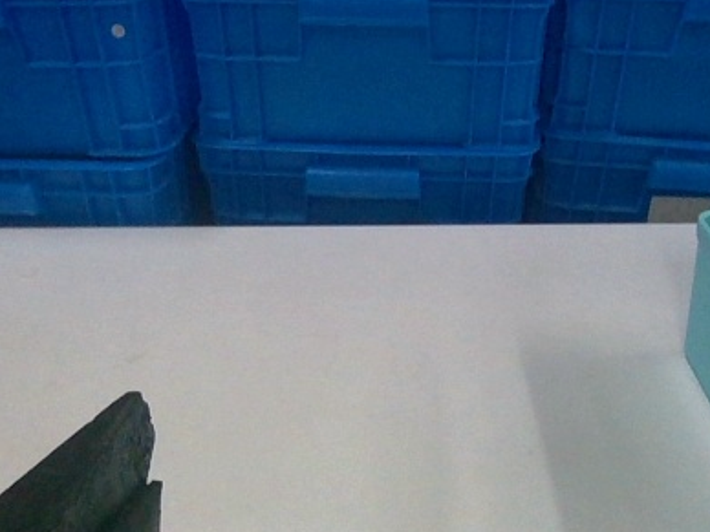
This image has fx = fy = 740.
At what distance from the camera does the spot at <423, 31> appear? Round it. about 59 centimeters
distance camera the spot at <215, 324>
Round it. about 53 centimeters
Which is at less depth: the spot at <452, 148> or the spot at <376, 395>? the spot at <376, 395>
